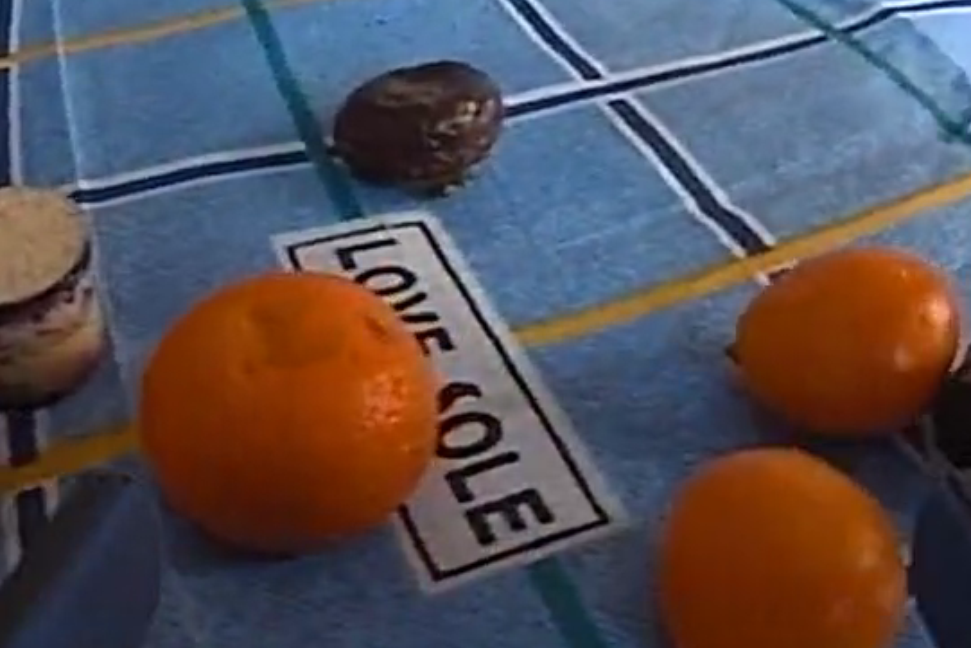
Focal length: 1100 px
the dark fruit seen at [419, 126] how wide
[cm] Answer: 3.8 centimeters
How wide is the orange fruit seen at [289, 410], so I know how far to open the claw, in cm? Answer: 4.6 centimeters
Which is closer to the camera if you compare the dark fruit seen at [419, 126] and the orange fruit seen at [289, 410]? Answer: the orange fruit
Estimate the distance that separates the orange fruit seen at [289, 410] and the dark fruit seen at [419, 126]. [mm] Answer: 95 millimeters
